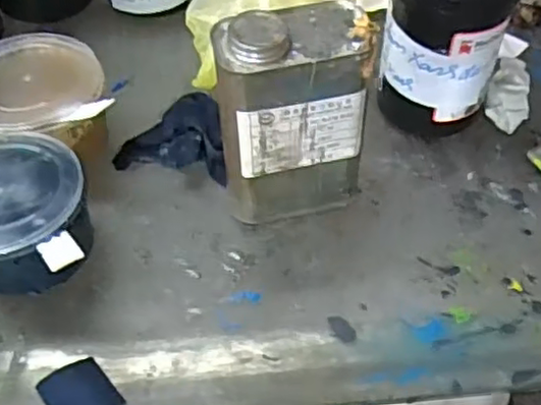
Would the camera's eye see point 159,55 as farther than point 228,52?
Yes

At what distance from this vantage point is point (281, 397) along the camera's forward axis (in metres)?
0.486

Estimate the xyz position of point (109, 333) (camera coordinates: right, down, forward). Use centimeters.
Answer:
(-12.1, 9.9, 52.2)

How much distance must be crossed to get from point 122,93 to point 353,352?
1.101 ft

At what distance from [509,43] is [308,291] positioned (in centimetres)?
36.5

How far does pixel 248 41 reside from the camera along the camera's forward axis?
0.456m

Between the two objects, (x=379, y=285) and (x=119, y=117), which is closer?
(x=379, y=285)

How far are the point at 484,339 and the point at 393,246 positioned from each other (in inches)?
4.24

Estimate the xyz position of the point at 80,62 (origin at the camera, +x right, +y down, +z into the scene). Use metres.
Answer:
(-0.155, -0.115, 0.591)

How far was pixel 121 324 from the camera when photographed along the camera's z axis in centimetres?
52.6

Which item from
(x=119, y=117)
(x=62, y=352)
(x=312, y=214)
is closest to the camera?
(x=62, y=352)

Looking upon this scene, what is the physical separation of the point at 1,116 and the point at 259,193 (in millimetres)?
212

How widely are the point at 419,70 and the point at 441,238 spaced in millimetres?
144

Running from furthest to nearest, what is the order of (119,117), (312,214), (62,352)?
(119,117) > (312,214) > (62,352)

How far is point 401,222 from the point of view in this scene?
1.897 feet

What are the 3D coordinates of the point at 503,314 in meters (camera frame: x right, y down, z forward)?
(0.182, 0.088, 0.517)

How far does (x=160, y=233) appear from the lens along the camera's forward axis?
0.570 m

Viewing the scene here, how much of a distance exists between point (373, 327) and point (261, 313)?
8.8 cm

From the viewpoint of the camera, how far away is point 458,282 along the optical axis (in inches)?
20.92

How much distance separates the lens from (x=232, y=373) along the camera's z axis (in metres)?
0.503

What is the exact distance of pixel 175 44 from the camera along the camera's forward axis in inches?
27.77

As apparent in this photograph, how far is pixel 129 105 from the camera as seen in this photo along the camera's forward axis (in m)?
0.665

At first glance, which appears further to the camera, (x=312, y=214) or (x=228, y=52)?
(x=312, y=214)
